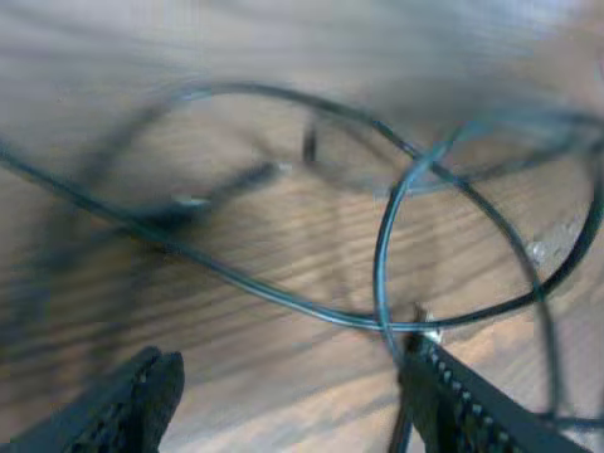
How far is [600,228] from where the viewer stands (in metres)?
0.31

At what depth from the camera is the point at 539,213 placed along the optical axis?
0.28 m

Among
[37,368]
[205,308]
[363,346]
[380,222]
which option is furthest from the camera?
[380,222]

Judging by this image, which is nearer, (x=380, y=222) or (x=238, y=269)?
(x=238, y=269)

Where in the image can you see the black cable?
[268, 292]

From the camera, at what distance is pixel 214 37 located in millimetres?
217

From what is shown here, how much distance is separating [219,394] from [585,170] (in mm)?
333

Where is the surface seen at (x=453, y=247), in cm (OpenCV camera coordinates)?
(8.7, 1.2, 23.7)

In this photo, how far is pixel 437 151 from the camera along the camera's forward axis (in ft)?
0.86

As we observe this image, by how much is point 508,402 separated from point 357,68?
228 millimetres

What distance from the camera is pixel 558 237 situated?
11.17 inches

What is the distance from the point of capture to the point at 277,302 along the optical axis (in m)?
0.18

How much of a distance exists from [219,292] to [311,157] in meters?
0.09

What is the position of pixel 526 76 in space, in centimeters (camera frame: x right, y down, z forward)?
(19.0, -12.7, 34.6)

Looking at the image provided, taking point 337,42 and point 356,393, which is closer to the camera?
point 356,393

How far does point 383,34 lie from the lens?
0.28m

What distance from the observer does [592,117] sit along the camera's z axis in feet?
1.21

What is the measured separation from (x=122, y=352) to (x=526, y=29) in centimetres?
42.3
